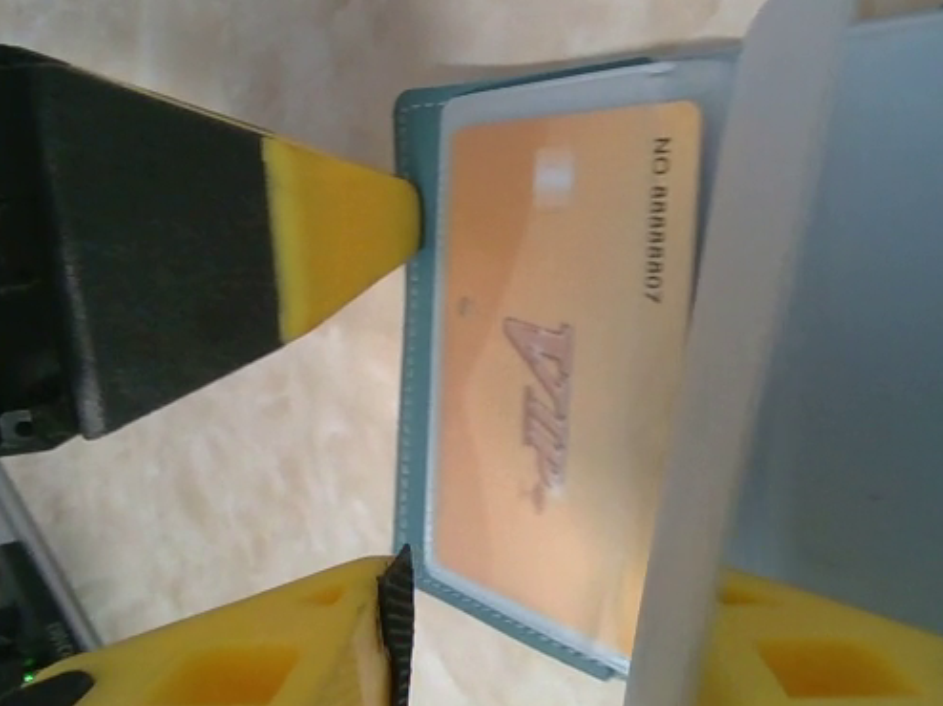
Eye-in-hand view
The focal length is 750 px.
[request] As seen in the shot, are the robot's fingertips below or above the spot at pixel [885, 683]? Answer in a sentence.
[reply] The robot's fingertips appear above the spot at pixel [885, 683] in the shot.
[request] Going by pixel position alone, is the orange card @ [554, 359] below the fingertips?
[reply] Nope.
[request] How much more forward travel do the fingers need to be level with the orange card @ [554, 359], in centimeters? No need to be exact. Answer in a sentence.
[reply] Projected onto the approach axis, the distance from the fingertips to the orange card @ [554, 359] comes to 4 cm.
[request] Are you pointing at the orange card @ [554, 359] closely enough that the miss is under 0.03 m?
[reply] Yep.
